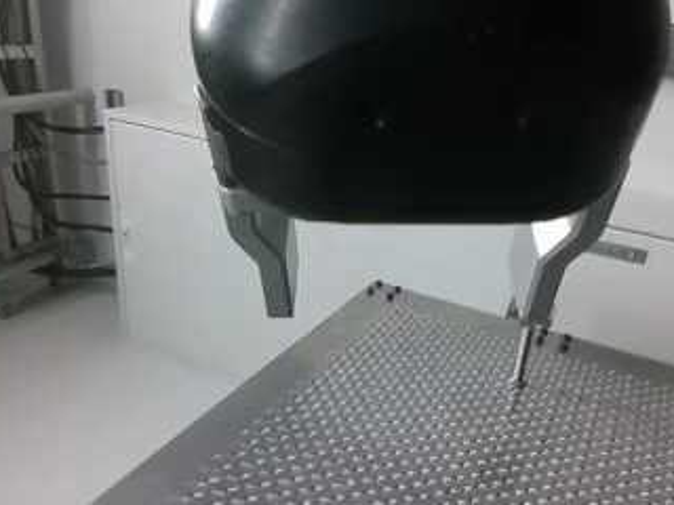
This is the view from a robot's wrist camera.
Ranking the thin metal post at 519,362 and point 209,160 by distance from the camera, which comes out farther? Point 209,160
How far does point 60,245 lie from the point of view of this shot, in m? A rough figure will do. Approximately 2.26 m
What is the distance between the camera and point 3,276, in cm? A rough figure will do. Approximately 212 cm
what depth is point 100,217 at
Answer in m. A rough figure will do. Approximately 2.23 m
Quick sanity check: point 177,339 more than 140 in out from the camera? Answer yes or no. No
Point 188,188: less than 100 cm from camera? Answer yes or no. No
